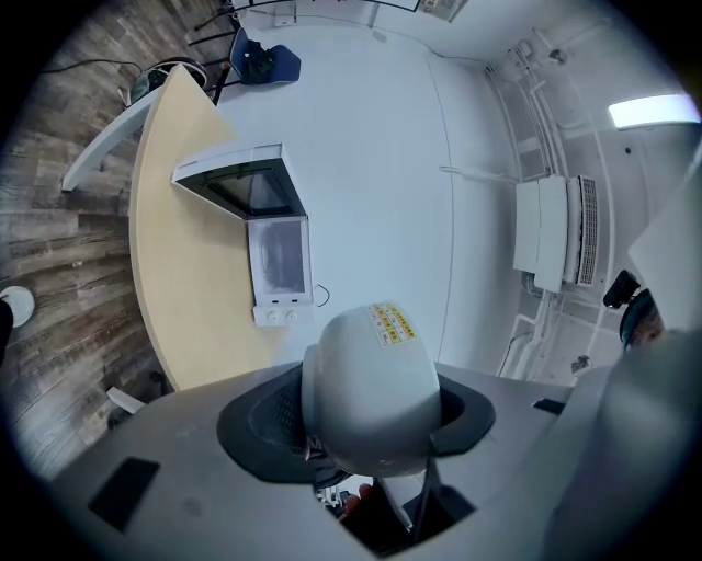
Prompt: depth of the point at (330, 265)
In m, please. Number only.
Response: 1.15

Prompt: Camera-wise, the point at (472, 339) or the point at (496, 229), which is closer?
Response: point at (496, 229)

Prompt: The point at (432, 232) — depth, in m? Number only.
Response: 1.21

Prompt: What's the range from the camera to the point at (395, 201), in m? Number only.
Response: 1.12

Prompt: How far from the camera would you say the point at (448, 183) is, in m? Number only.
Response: 1.14

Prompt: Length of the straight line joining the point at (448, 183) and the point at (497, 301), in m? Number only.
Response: 1.35

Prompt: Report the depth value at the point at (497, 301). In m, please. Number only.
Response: 1.47

